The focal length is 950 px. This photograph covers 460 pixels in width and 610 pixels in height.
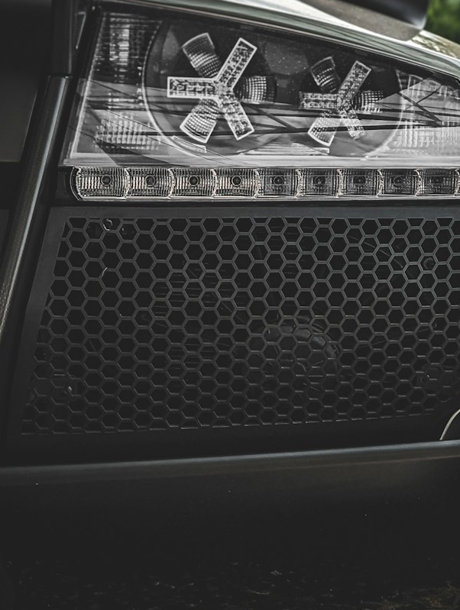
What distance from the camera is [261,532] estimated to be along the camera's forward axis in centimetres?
151

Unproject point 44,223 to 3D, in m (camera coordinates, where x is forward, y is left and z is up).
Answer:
(1.43, 0.27, 0.12)

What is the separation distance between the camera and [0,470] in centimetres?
139

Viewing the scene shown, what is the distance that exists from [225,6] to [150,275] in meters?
0.48

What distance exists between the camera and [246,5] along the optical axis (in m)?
1.59

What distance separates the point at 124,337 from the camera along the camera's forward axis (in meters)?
1.46

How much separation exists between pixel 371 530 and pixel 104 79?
839 mm

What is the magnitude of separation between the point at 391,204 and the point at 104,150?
46 cm

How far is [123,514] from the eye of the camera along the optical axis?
1.45 meters

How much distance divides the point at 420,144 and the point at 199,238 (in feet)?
1.30

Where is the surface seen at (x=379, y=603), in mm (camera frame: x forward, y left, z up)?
(1601, -247, -490)

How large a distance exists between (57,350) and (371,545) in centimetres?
60

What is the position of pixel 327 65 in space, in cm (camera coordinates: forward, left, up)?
(154, -16, 39)

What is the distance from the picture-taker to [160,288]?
1.46 m

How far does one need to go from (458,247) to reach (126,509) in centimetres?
66

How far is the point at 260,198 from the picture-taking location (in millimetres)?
1459

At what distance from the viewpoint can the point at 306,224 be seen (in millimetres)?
1494

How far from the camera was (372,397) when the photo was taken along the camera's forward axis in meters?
1.54
